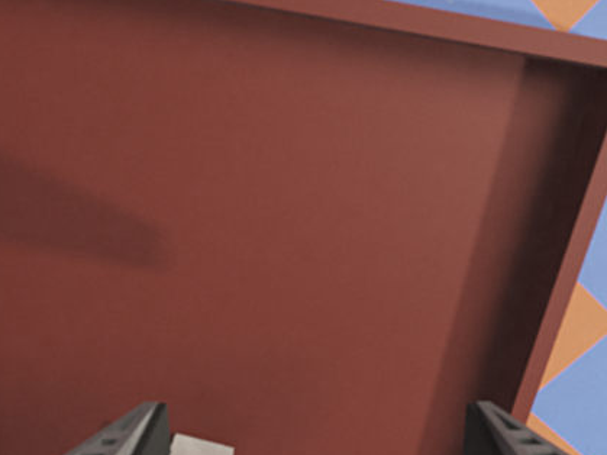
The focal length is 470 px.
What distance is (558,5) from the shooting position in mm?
112

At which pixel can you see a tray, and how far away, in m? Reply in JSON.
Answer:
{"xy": [225, 225], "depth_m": 0.128}

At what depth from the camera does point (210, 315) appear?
0.450 feet

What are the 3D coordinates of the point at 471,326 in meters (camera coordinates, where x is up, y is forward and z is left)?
(-0.030, 0.140, -0.051)

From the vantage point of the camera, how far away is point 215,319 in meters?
0.138

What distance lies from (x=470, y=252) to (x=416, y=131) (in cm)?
3.9

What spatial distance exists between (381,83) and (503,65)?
31 mm

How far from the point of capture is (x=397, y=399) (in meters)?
0.148

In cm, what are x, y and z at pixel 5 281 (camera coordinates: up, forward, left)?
(-1.5, 13.3, 8.2)

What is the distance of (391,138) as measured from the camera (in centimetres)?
12.0

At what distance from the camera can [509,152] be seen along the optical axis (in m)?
0.122

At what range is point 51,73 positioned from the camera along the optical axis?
0.373 feet

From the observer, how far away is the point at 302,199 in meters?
0.126
